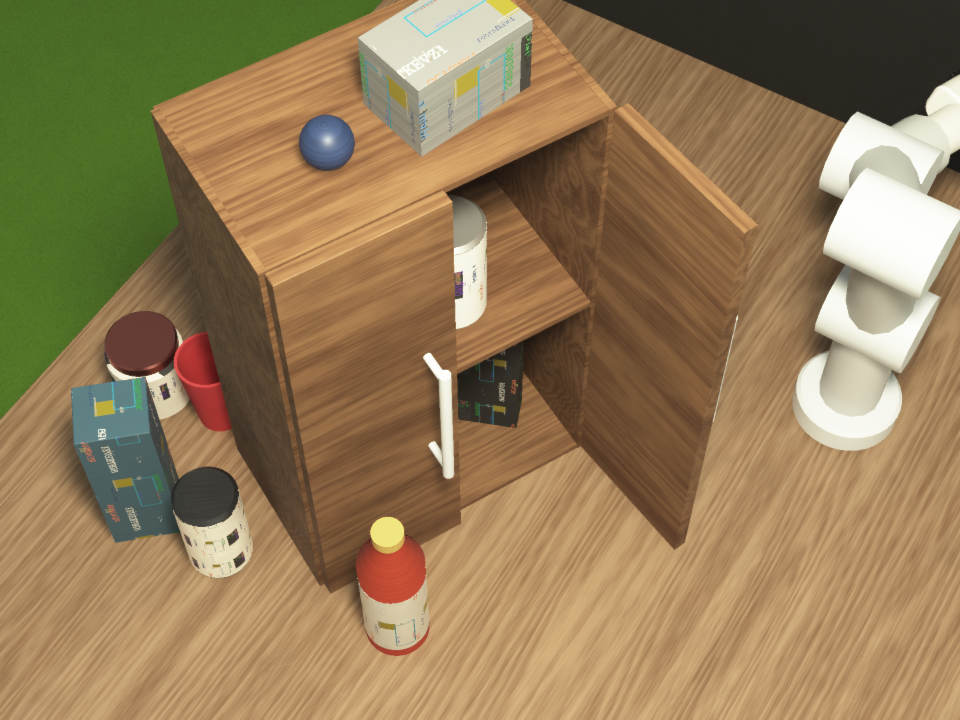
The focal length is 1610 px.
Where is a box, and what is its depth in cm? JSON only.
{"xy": [444, 66], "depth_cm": 120.0}
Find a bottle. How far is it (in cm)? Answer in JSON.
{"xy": [393, 589], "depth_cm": 147.3}
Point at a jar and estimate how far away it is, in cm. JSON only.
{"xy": [147, 357], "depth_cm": 166.9}
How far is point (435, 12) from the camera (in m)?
1.231
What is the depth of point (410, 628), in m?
1.550
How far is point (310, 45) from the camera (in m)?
1.316
